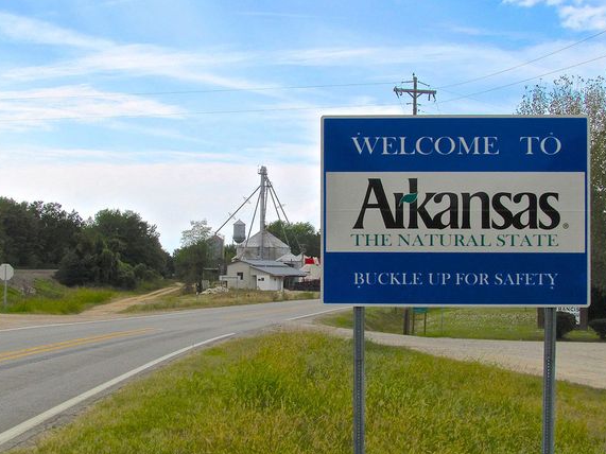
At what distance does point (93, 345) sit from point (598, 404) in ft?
37.3

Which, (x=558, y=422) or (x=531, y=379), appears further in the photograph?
(x=531, y=379)

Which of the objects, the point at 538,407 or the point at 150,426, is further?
the point at 538,407

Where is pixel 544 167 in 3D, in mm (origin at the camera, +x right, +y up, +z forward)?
(1378, 341, 4241)

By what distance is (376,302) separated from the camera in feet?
13.7

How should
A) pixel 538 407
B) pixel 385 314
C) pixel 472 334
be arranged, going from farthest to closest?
pixel 385 314, pixel 472 334, pixel 538 407

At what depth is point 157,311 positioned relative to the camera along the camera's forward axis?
4076 centimetres

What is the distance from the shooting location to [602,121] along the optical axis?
130 ft

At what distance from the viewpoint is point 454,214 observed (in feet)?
14.0

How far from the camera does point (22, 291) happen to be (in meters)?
65.2

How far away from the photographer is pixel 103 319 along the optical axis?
30.6 m

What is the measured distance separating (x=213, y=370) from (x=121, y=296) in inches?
2356

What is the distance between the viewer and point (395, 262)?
13.9ft

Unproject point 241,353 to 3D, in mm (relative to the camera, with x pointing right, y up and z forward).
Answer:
(-1185, -2442, 14264)

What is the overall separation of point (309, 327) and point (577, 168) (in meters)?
23.1

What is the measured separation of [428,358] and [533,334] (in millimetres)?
22220

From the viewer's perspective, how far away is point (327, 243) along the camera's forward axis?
13.8 feet

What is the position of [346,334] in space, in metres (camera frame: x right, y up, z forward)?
(1.36, -3.37, 23.22)

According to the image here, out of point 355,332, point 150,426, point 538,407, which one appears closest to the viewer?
point 355,332

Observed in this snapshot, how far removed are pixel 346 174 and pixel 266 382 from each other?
3.57 m

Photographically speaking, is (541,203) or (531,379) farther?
(531,379)

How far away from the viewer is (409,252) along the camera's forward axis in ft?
13.9

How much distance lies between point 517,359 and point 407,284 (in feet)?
55.3
